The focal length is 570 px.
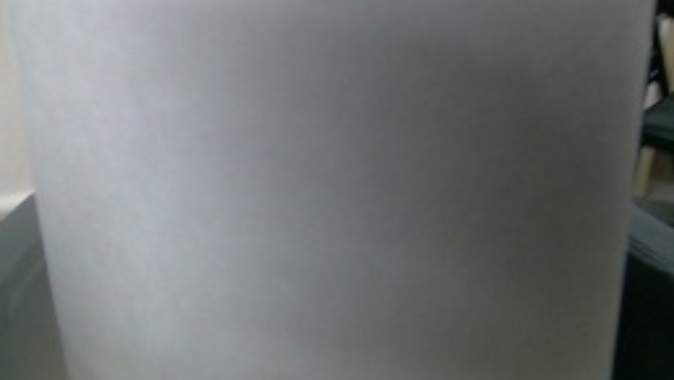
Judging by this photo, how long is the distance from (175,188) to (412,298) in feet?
0.078

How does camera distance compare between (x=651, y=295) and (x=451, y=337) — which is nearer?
(x=451, y=337)

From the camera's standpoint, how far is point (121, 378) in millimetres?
61

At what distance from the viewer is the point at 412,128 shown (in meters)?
0.047

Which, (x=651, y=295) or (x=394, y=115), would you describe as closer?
(x=394, y=115)

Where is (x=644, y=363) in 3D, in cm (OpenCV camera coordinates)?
(4.0, 2.3, 8.0)

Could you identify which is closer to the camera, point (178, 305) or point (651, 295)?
point (178, 305)

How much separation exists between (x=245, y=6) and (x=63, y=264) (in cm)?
3.8

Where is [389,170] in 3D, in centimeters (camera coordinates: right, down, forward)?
(0.4, -0.2, 4.8)

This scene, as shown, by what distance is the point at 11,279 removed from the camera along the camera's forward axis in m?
0.065

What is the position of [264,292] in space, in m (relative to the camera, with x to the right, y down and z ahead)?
(-0.007, 0.009, 0.052)

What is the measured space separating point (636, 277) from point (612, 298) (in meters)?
0.014

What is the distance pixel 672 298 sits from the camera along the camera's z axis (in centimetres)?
7.4

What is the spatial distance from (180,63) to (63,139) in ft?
0.057

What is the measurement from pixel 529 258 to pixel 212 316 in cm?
3.1

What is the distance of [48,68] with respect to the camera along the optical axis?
52 mm

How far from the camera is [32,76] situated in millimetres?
54

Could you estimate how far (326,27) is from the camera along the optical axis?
0.142 ft

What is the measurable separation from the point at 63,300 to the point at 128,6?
0.039 meters

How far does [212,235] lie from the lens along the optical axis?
5.0cm

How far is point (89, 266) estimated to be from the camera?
58 millimetres
